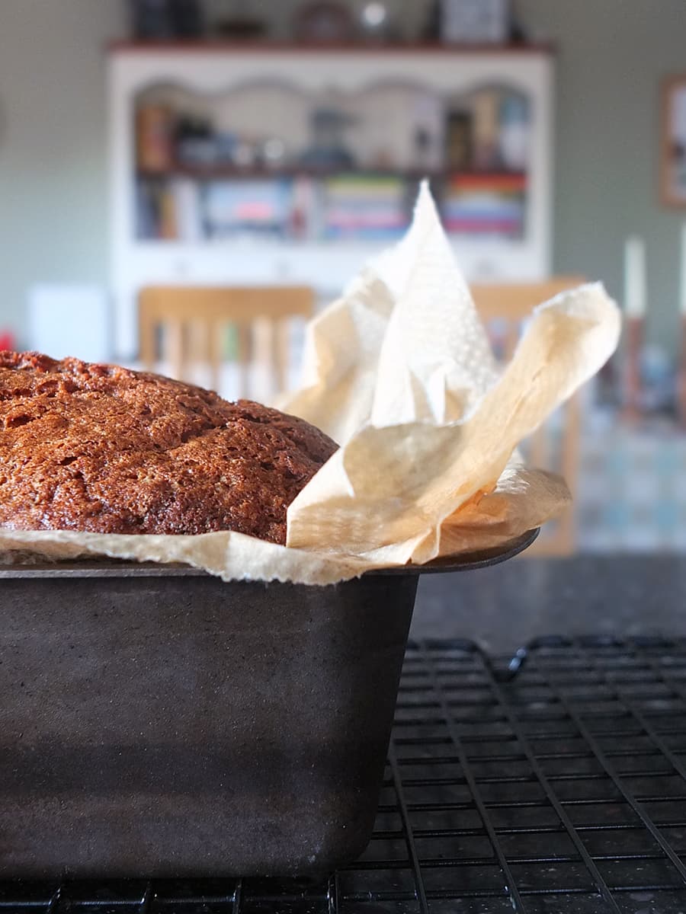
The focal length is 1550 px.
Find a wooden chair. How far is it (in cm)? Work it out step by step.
Pixel: (536, 446)
Endpoints: (515, 284), (570, 553)
Size in pixels = sqrt((570 - 515)^2 + (553 - 284)^2) = 275 px
Physical size: about 63.0 cm
Depth = focal length * physical size / size in pixels = 1550 * 63.0 / 275 = 355.1 cm
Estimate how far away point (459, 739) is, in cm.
240.1
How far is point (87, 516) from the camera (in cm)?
229.4
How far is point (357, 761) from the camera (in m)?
2.284
